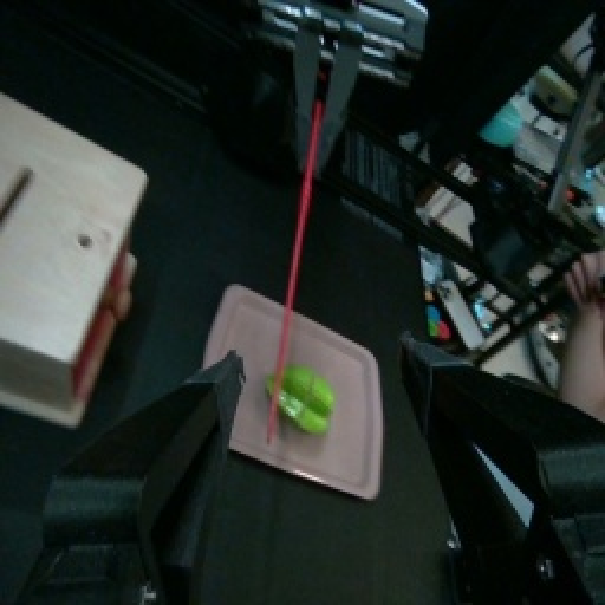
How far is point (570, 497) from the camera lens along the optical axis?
71 mm

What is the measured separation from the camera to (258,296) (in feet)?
1.56

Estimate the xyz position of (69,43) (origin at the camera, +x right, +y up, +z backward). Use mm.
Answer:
(-319, 268, -501)

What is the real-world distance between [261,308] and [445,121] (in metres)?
0.64

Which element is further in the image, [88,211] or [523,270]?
[523,270]

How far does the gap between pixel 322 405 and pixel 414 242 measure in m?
0.40

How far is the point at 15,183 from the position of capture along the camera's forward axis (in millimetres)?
274

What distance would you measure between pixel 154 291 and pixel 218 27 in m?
0.45

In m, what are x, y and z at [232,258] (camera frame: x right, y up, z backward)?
(-0.093, 0.046, -0.491)

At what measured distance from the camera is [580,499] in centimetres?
7.1

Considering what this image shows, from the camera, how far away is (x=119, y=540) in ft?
0.23

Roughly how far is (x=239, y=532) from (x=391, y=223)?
1.664 ft

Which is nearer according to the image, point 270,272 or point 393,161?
point 270,272

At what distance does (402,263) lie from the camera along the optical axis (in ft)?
2.21

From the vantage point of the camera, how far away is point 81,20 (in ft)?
1.69

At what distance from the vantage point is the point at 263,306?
47.5 cm

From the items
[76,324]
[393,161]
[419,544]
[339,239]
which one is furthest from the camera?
[393,161]

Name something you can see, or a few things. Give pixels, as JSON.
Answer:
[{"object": "knife", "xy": [308, 199]}]
